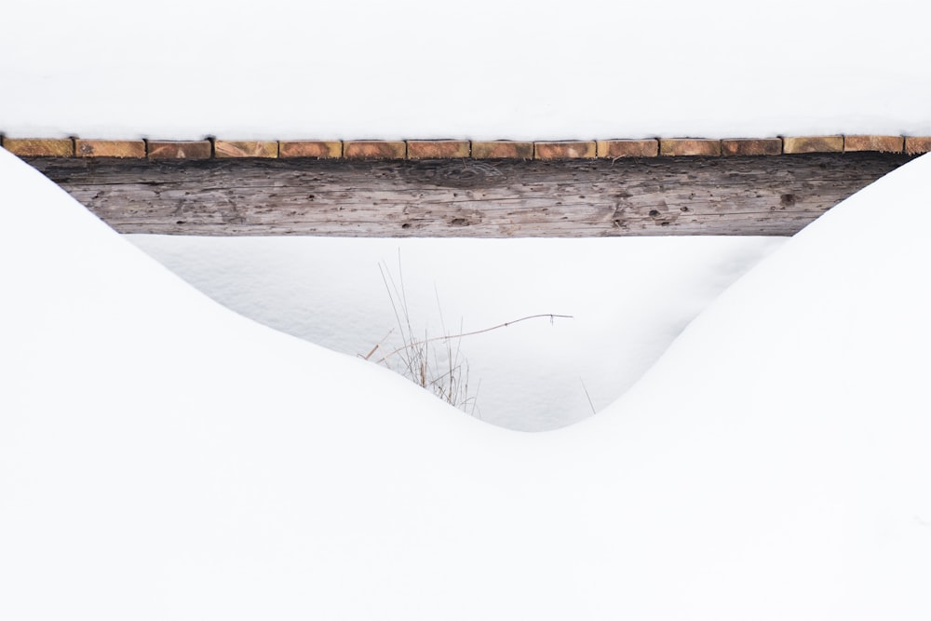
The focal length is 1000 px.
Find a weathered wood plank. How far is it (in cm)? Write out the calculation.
Position in the image: (466, 192)
Edges: (36, 166), (903, 159)
Span in pixels = √((903 - 36)² + (166 - 159)²) = 867 px
Physical span ≈ 184.0 cm
Depth = focal length × physical span / span in pixels = 1000 × 184.0 / 867 = 212.2 cm
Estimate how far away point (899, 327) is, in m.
1.403
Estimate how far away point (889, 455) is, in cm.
130.5
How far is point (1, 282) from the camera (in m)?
1.337
